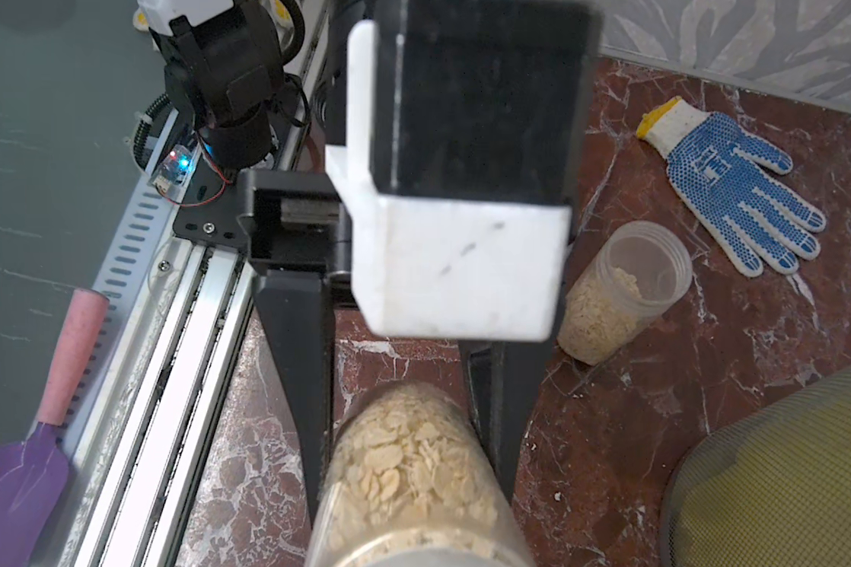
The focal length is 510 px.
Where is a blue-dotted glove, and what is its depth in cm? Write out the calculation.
Position in the image: (747, 209)
Edges: (673, 100), (797, 255)
Size in the image = √((797 − 673)² + (255 − 100)²) = 198 px
Actual size ≈ 20.4 cm
Distance from the camera = focal length × actual size / size in the image = 510 × 20.4 / 198 = 52.5 cm
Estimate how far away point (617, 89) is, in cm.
58.8
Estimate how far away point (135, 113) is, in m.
0.510
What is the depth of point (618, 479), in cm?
44.2
